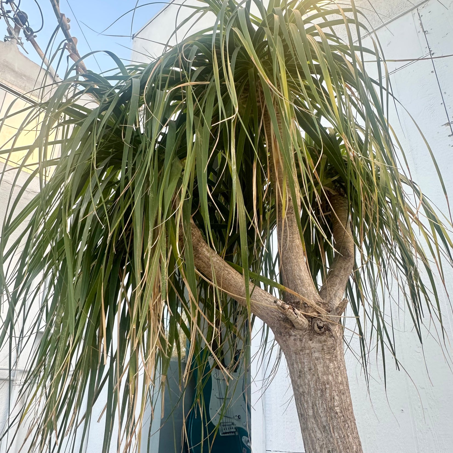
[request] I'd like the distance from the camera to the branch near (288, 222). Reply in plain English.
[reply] It's roughly 1.62 meters from the lens.
